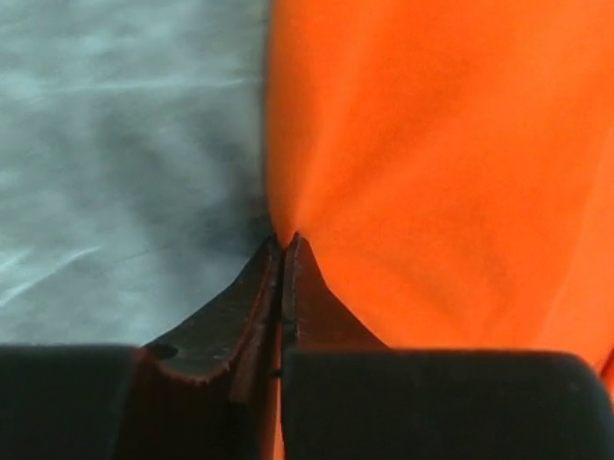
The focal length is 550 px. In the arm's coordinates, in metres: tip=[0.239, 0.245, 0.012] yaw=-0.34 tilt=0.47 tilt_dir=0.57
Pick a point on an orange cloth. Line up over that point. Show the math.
Orange cloth: pixel (507, 70)
Where the gripper would land: (282, 245)
Offset right in the image ≈ 0.064 m
Offset up in the image ≈ 0.043 m
Image right, in the arm's axes = (cos(yaw), sin(yaw)) = (cos(-0.34), sin(-0.34)) = (0.943, -0.333)
Image up, in the arm's axes = (-sin(yaw), cos(yaw)) = (0.333, 0.943)
Move = offset right × image right + offset up × image up = 0.064 × (0.943, -0.333) + 0.043 × (0.333, 0.943) = (0.075, 0.019) m
New position = tip + move = (0.239, 0.245) + (0.075, 0.019) = (0.314, 0.264) m
Length of the move = √(0.075² + 0.019²) = 0.077 m
Lined up before moving (within 0.02 m)? 0.077 ≥ 0.02, so no
